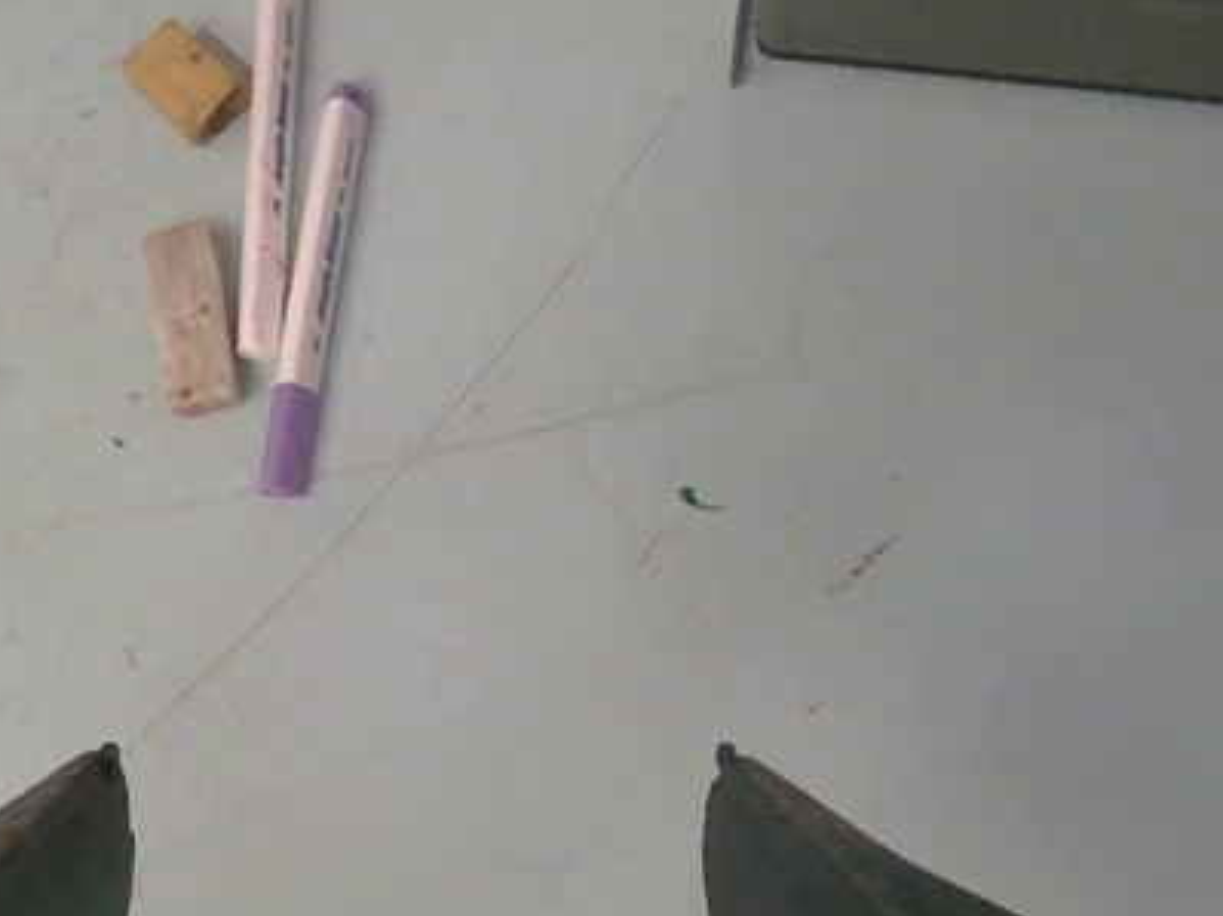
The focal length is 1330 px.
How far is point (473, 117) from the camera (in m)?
0.382
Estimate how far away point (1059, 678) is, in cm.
33.1
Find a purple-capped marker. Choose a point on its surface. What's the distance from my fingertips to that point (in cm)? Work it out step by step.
Where the fingertips would meet: at (413, 779), depth ≈ 14.9 cm
Purple-capped marker: at (347, 105), depth ≈ 37.7 cm
Forward = object depth − fingertip depth = 37.7 − 14.9 = 22.8 cm
Right of the fingertips ≈ -2.1 cm
Down from the fingertips ≈ -16.6 cm
Distance = √(forward² + right² + down²) = √(22.8² + (-2.1)² + (-16.6)²) = 28.3 cm
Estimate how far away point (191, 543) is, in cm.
37.2
